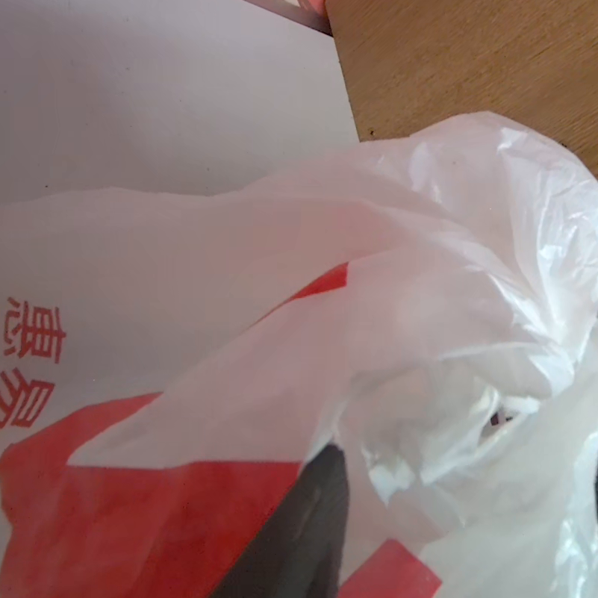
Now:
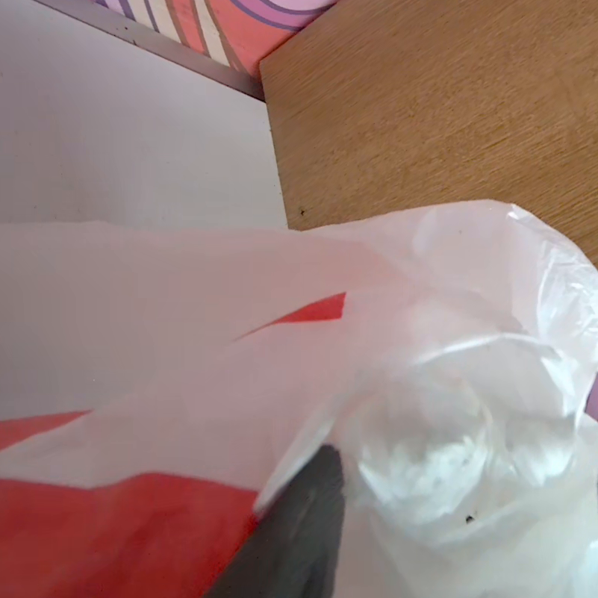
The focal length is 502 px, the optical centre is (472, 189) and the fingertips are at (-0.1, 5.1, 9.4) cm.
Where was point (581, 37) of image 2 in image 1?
out of view
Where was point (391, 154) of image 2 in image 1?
[445, 72]
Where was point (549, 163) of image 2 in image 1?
[588, 67]
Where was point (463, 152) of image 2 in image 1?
[510, 64]
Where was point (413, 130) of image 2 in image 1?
[464, 48]
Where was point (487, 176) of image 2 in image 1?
[532, 84]
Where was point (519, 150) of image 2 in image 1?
[561, 57]
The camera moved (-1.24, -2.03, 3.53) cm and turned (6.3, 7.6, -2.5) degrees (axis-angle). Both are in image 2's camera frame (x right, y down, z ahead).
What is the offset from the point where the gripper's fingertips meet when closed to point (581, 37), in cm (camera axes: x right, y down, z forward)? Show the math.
Match in image 1: out of view, so can't triangulate
Depth ~ 29.8 cm
Right of the camera ~ 6.5 cm
Down from the camera ~ -8.4 cm
From the fingertips = (right, down, depth) - fingertips = (6.5, -8.4, 29.8) - (-0.1, 5.1, 9.4) = (6.6, -13.5, 20.4) cm
Would closing now pinch that exact spot? no
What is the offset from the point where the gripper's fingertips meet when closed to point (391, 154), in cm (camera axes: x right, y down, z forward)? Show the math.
Match in image 1: (445, 72)
Lens distortion: small, but non-square pixels can throw off triangulation
Depth ~ 34.6 cm
Right of the camera = (x - centre x) * depth / focal length = (391 - 472) * 34.6 / 502 = -5.6 cm
Down from the camera = (y - centre y) * depth / focal length = (154 - 189) * 34.6 / 502 = -2.4 cm
From the fingertips = (right, down, depth) - fingertips = (-5.6, -2.4, 34.6) - (-0.1, 5.1, 9.4) = (-5.5, -7.5, 25.2) cm
Would closing now pinch that exact spot? no
